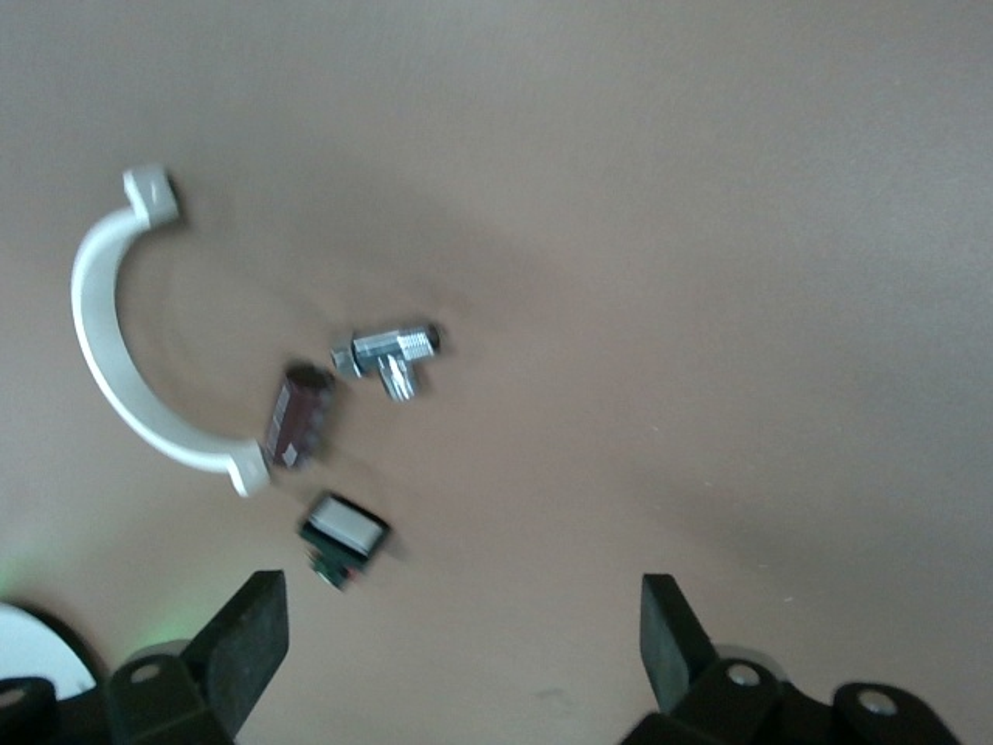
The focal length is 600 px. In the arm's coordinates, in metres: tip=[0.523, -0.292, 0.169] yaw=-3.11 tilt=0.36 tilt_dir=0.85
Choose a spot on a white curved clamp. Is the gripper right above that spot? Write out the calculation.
White curved clamp: pixel (93, 334)
Spot straight below the gripper: (563, 384)
Error right in the image ≈ -0.297 m
Error up in the image ≈ 0.016 m
Image right, in the arm's axes = (cos(yaw), sin(yaw)) = (cos(-3.11), sin(-3.11)) = (-1.000, -0.032)
Image up, in the arm's axes = (-sin(yaw), cos(yaw)) = (0.032, -1.000)
Move = error right × image right + error up × image up = -0.297 × (-1.000, -0.032) + 0.016 × (0.032, -1.000) = (0.298, -0.006) m
Goal = tip + move = (0.523, -0.292) + (0.298, -0.006) = (0.821, -0.298) m
Length of the move = √(0.298² + (-0.006)²) = 0.298 m
Lined up (within 0.02 m)? 0.298 ≥ 0.02, so no
